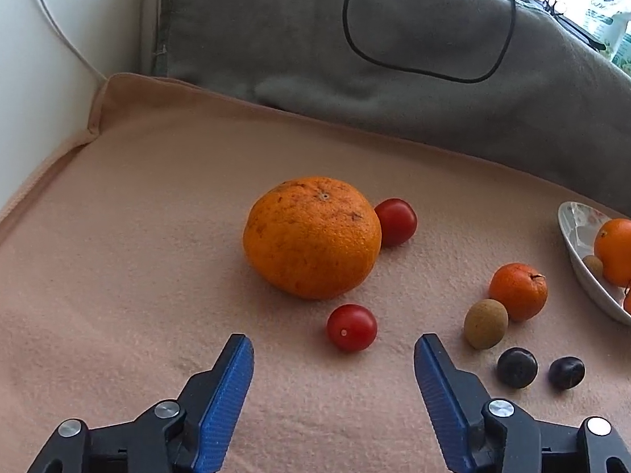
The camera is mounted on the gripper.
- Reading this image like a line of Arabic text, which would you reach first, the brownish longan at (485, 324) or the small red tomato at (352, 327)?
= the brownish longan
- If the brownish longan at (485, 324) were pushed sideways until it fit snugly against the small red tomato at (352, 327), which way would it travel in the photo, right or left?
= left
- If the centre marker had to be moved to sit on the peach-coloured cloth at (113, 270), should the marker go left or right?
= left
- Counting pixel columns from the left edge, does the peach-coloured cloth at (113, 270) come after the middle column?
= no
